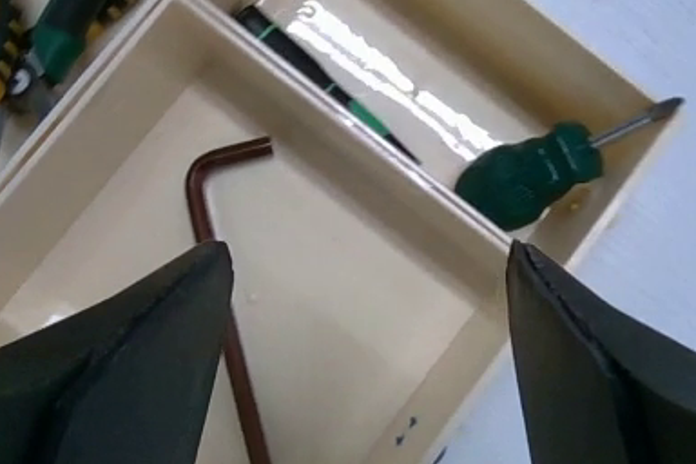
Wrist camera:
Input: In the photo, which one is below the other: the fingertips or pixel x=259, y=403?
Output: Pixel x=259, y=403.
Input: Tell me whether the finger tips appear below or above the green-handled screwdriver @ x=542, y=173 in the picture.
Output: Below.
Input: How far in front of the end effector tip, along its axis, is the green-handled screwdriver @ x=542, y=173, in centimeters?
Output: Roughly 8.9 cm.
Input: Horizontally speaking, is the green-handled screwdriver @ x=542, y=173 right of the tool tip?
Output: yes
